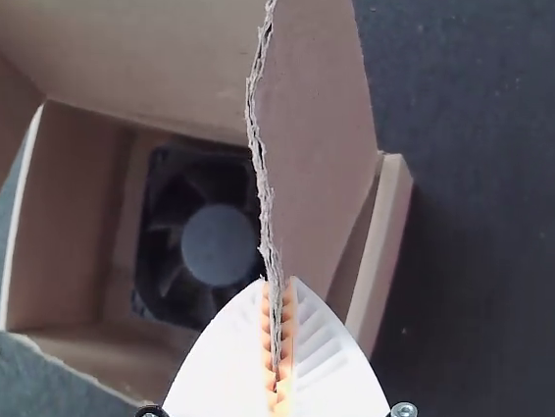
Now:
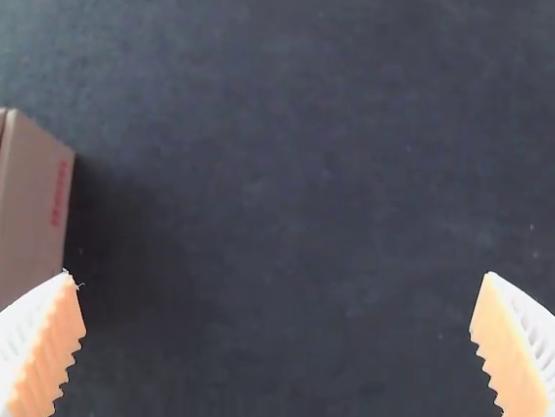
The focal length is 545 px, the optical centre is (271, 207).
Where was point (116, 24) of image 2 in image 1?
[490, 32]
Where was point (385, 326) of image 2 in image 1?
out of view
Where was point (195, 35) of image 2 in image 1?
out of view
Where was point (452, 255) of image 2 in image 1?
out of view
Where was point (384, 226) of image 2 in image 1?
out of view
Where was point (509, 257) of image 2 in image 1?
out of view
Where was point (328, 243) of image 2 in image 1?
out of view
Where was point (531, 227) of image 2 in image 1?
out of view
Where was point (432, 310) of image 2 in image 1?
out of view
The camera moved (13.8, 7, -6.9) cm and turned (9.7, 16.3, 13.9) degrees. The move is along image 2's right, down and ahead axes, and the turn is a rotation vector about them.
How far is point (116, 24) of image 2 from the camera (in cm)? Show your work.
Same point in image 1: (490, 32)
Lens distortion: too large to triangulate
Depth by eye ~ 37.2 cm
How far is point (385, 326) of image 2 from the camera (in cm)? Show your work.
Same point in image 1: out of view, so can't triangulate
Depth by eye ~ 31.0 cm
